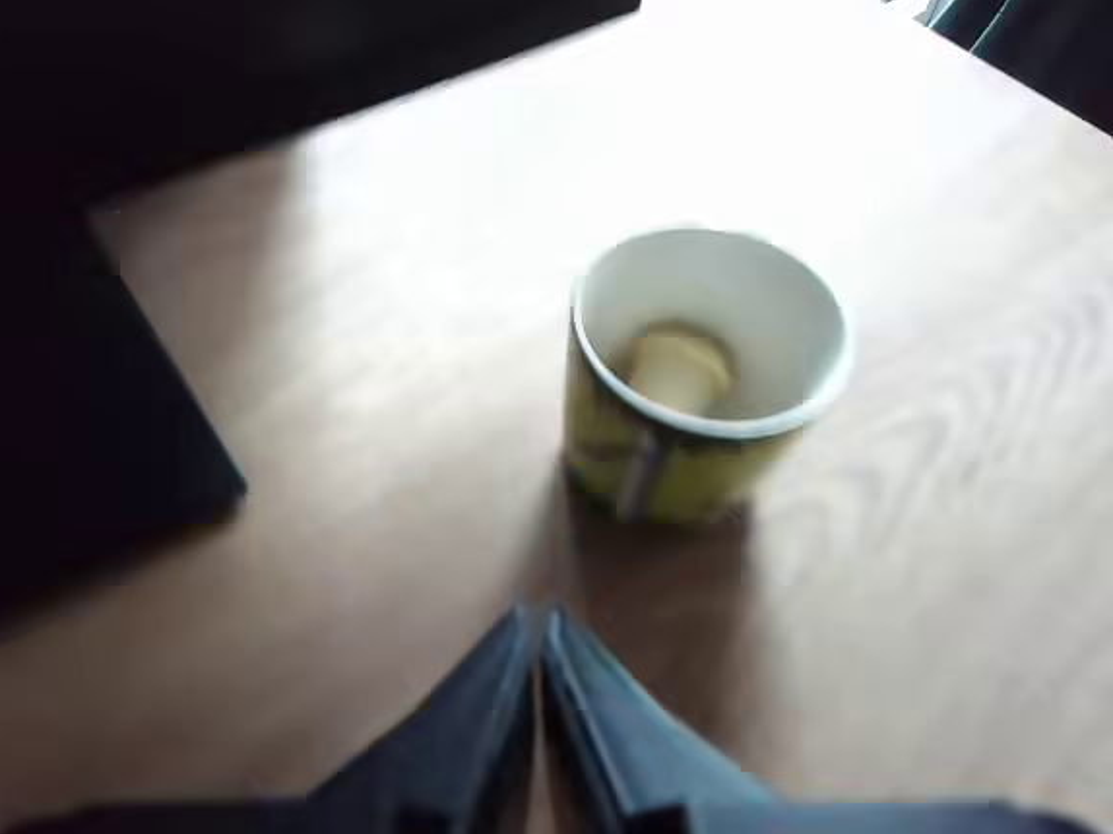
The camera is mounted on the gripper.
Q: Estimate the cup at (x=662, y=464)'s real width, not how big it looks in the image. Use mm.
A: 76 millimetres
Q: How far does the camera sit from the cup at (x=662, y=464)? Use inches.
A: 10.1 inches
